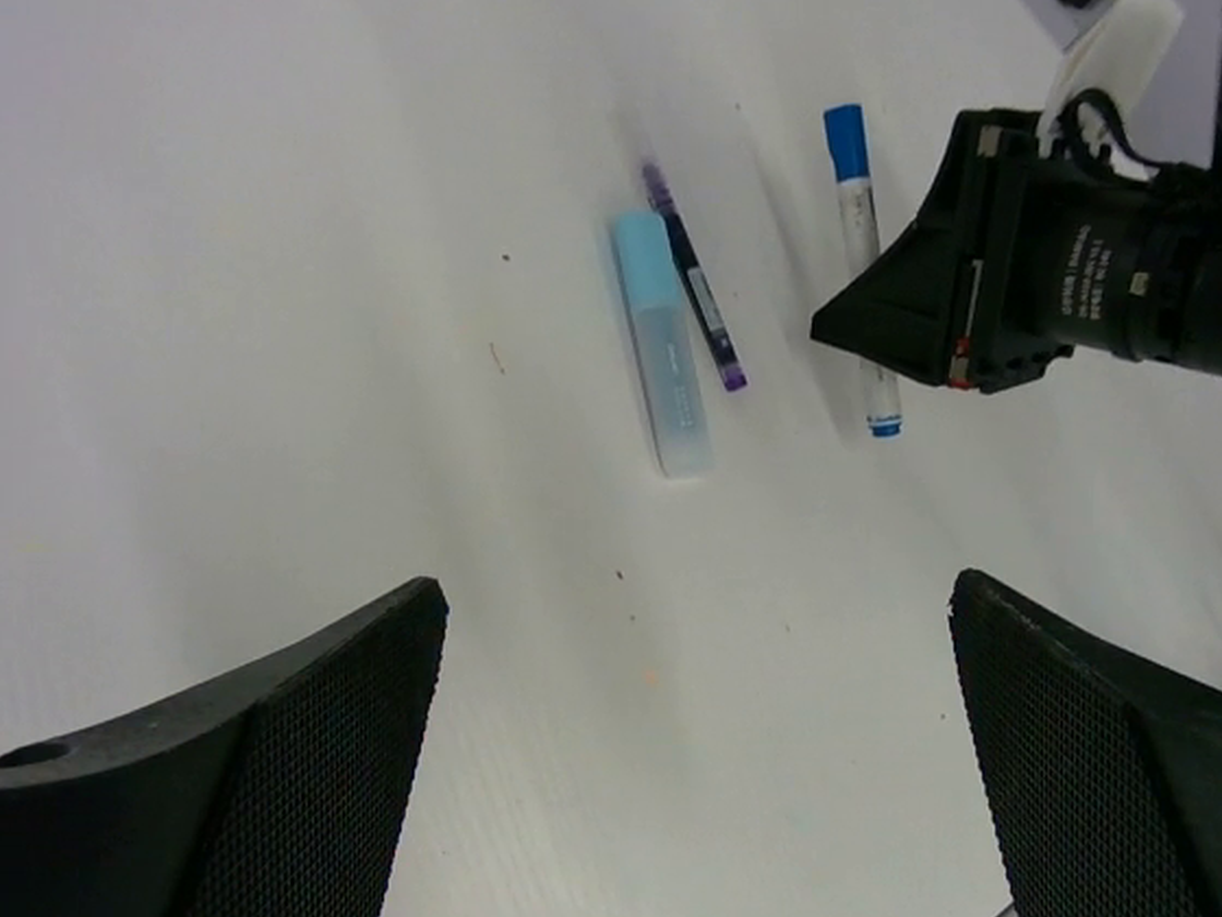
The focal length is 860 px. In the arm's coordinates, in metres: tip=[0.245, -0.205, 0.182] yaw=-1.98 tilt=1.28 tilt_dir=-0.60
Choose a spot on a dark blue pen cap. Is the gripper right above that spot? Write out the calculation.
Dark blue pen cap: at (847, 143)
Where the gripper would land: (433, 693)
Offset right in the image ≈ 0.129 m
Offset up in the image ≈ 0.226 m
Image right, in the arm's axes = (cos(yaw), sin(yaw)) = (cos(-1.98), sin(-1.98)) = (-0.398, -0.917)
Image up, in the arm's axes = (-sin(yaw), cos(yaw)) = (0.917, -0.398)
Move = offset right * image right + offset up * image up = 0.129 * (-0.398, -0.917) + 0.226 * (0.917, -0.398) = (0.156, -0.208) m
Target = tip + move = (0.245, -0.205) + (0.156, -0.208) = (0.401, -0.413) m
Length of the move = sqrt(0.156^2 + (-0.208)^2) = 0.260 m
Lined up (within 0.02 m)? 0.260 >= 0.02, so no
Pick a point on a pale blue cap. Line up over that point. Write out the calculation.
Pale blue cap: at (638, 232)
Where the gripper would land: (433, 693)
Offset right in the image ≈ 0.062 m
Offset up in the image ≈ 0.196 m
Image right, in the arm's axes = (cos(yaw), sin(yaw)) = (cos(-1.98), sin(-1.98)) = (-0.398, -0.917)
Image up, in the arm's axes = (-sin(yaw), cos(yaw)) = (0.917, -0.398)
Move = offset right * image right + offset up * image up = 0.062 * (-0.398, -0.917) + 0.196 * (0.917, -0.398) = (0.155, -0.135) m
Target = tip + move = (0.245, -0.205) + (0.155, -0.135) = (0.400, -0.340) m
Length of the move = sqrt(0.155^2 + (-0.135)^2) = 0.206 m
Lined up already (within 0.02 m)? 0.206 >= 0.02, so no
